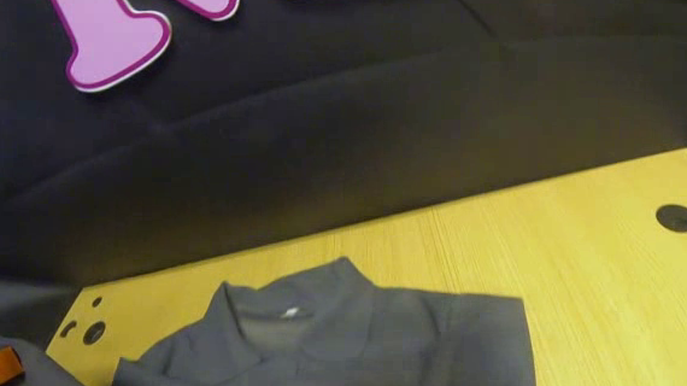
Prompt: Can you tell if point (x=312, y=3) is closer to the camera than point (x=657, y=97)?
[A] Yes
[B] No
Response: [A]

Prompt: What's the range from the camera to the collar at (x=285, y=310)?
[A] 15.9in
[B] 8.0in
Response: [A]

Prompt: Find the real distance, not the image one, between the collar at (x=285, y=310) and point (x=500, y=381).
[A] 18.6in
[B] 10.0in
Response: [B]

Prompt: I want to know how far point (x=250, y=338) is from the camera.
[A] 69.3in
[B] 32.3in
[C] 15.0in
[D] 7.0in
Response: [C]

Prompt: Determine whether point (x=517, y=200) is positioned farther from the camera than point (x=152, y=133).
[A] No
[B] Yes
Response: [B]

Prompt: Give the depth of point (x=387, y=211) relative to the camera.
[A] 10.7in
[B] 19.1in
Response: [B]

